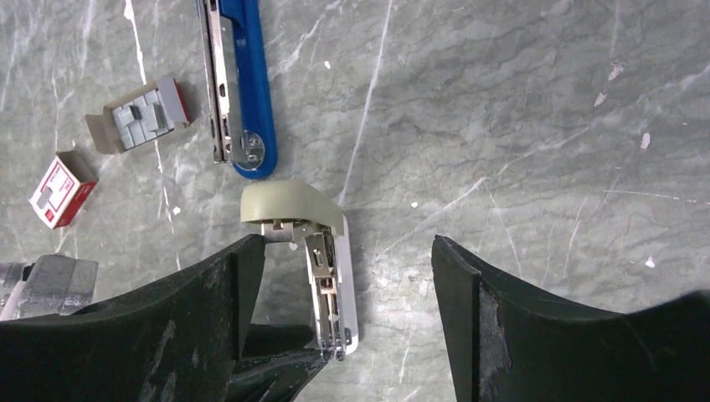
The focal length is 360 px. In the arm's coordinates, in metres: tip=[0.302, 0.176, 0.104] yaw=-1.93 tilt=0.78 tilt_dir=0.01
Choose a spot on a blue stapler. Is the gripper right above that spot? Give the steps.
Blue stapler: at (235, 60)
Where the gripper would land: (403, 205)
Error right in the image: about -0.111 m
Error up in the image: about 0.096 m
Image right, in the arm's axes = (cos(yaw), sin(yaw)) = (cos(-1.93), sin(-1.93)) = (-0.352, -0.936)
Image up, in the arm's axes = (-sin(yaw), cos(yaw)) = (0.936, -0.352)
Move = error right * image right + error up * image up = -0.111 * (-0.352, -0.936) + 0.096 * (0.936, -0.352) = (0.129, 0.070) m
Target = tip + move = (0.302, 0.176) + (0.129, 0.070) = (0.431, 0.246) m
Length of the move = sqrt(0.129^2 + 0.070^2) = 0.147 m
Lined up (within 0.02 m)? 0.147 >= 0.02, so no
